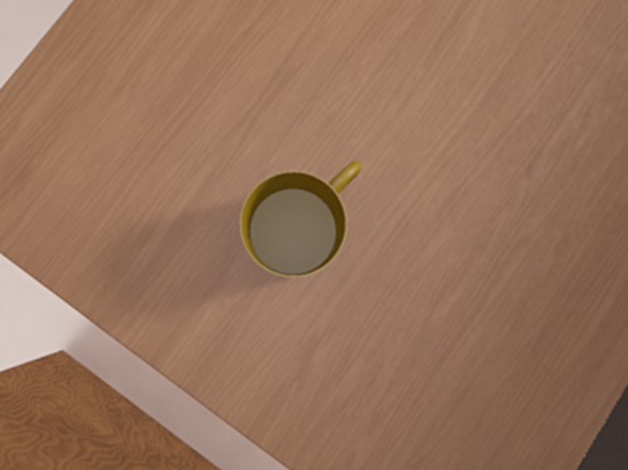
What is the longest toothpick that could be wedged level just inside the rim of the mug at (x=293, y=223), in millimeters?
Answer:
78 mm.
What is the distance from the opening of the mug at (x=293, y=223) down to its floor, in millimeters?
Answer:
70 mm.
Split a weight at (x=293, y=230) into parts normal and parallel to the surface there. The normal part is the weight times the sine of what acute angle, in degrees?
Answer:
90°.
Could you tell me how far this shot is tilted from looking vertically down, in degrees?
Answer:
5°.
